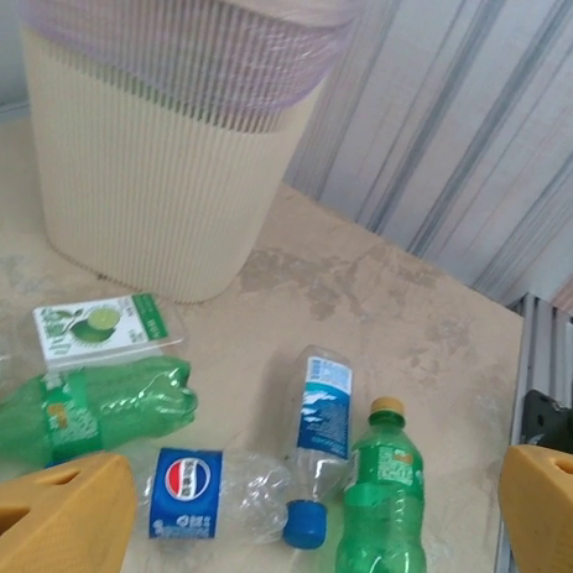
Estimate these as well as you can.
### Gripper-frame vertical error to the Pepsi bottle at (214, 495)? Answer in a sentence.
In the gripper frame, the vertical correction needed to align with the Pepsi bottle at (214, 495) is 17.3 centimetres down.

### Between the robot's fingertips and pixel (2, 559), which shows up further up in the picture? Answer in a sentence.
The robot's fingertips are further up in the picture.

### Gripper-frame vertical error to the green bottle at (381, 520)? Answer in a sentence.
In the gripper frame, the vertical correction needed to align with the green bottle at (381, 520) is 21.6 centimetres down.

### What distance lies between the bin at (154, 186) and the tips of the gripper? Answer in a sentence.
From the fingertips, the distance to the bin comes to 34.3 centimetres.

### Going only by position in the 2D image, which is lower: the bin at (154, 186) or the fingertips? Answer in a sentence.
In the 2D image, the fingertips appear lower than the bin at (154, 186).

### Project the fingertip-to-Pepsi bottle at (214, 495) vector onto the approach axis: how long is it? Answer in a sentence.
Along the gripper's pointing direction, the Pepsi bottle at (214, 495) lies ahead of the fingertips by 14.4 centimetres.

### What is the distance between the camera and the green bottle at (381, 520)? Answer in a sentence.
The camera sees the green bottle at (381, 520) at a depth of 33.4 centimetres.

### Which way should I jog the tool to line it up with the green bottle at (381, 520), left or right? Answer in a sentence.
To line up with the green bottle at (381, 520), the gripper must shift right.

